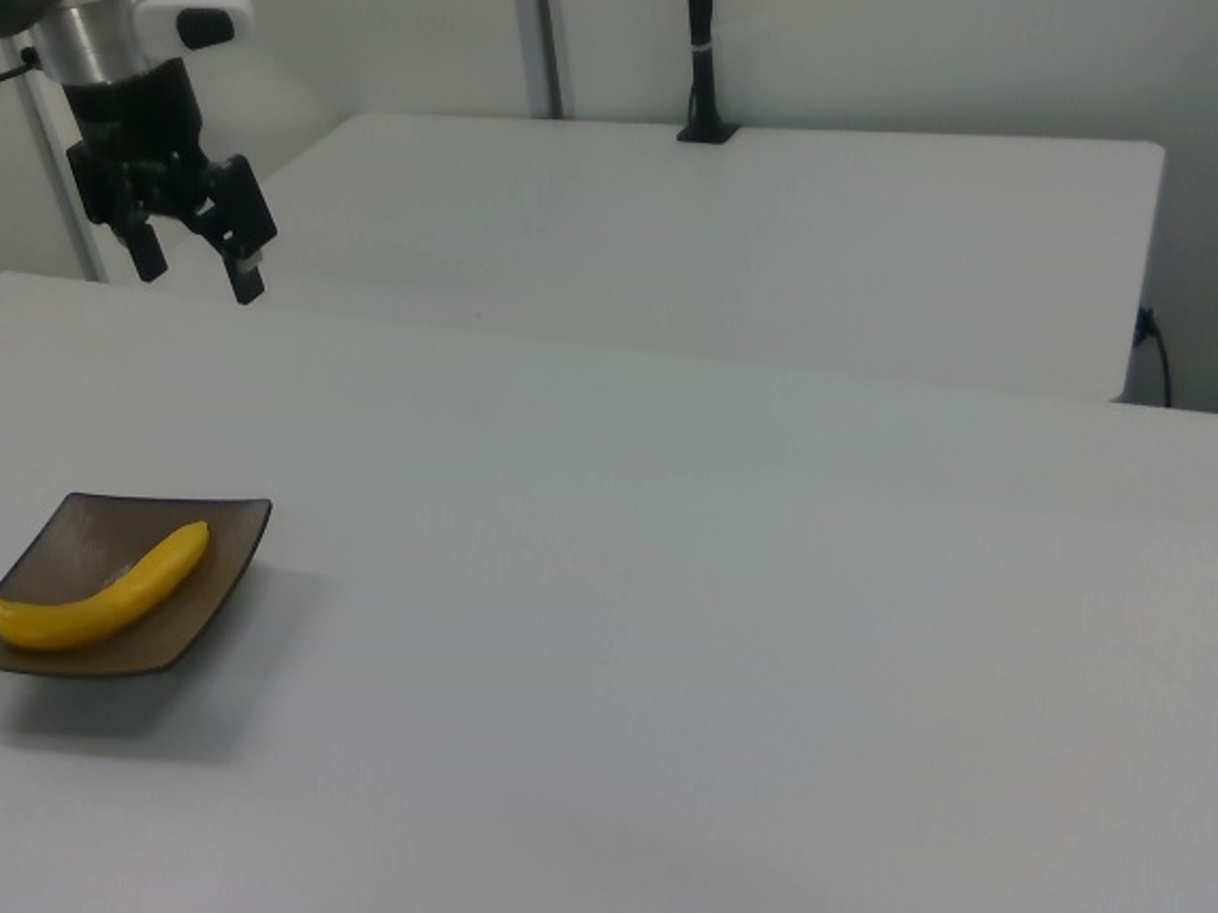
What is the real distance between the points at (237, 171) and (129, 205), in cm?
9.5
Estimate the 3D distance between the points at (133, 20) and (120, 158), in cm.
9.0
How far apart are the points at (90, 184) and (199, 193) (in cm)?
9.0
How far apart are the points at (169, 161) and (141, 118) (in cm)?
3.7
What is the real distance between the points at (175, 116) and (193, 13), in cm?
6.7
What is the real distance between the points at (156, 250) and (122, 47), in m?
0.191
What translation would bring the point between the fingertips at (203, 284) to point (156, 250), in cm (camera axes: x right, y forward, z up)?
-3.7, 1.5, 2.6
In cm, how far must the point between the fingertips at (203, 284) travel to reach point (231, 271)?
5.5
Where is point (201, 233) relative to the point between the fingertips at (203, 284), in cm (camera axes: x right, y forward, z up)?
1.5, -6.3, 2.8
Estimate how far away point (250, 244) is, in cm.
83.1
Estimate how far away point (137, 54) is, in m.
0.765
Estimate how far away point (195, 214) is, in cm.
83.7
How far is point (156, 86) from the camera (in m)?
0.788
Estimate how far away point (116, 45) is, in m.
0.757
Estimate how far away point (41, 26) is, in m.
0.751
